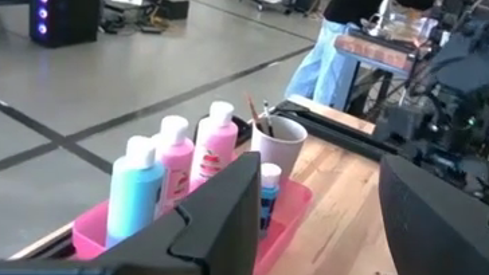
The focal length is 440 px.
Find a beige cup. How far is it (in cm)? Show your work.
Position in the image: (278, 148)
Edge pixels: (252, 137), (298, 156)
Apparent size = √((298 − 252)² + (156 − 137)²) = 50 px
True size ≈ 7.3 cm
Depth = focal length × true size ÷ apparent size = 440 × 7.3 ÷ 50 = 64.2 cm
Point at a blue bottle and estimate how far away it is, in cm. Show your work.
Position in the image: (139, 173)
Edge pixels: (111, 190), (159, 197)
Apparent size = √((159 − 111)² + (197 − 190)²) = 49 px
True size ≈ 4.6 cm
Depth = focal length × true size ÷ apparent size = 440 × 4.6 ÷ 49 = 41.3 cm
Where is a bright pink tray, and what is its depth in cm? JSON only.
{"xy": [294, 200], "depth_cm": 60.4}
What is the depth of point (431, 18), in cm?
200.9
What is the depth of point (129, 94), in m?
2.911
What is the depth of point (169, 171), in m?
0.475
